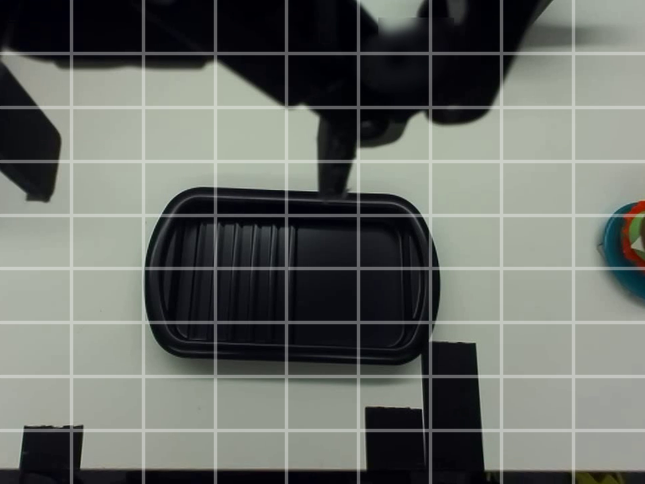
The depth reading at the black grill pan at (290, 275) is forty-six centimetres.
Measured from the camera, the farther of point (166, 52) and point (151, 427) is point (151, 427).
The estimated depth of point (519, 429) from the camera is forty-four centimetres.
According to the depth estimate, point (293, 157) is forty-nine centimetres from the camera.
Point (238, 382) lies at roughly forty-three centimetres from the camera.
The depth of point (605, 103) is fifty-four centimetres.
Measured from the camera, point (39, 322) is forty-three centimetres away.
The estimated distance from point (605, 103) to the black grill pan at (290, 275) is thirty-eight centimetres.
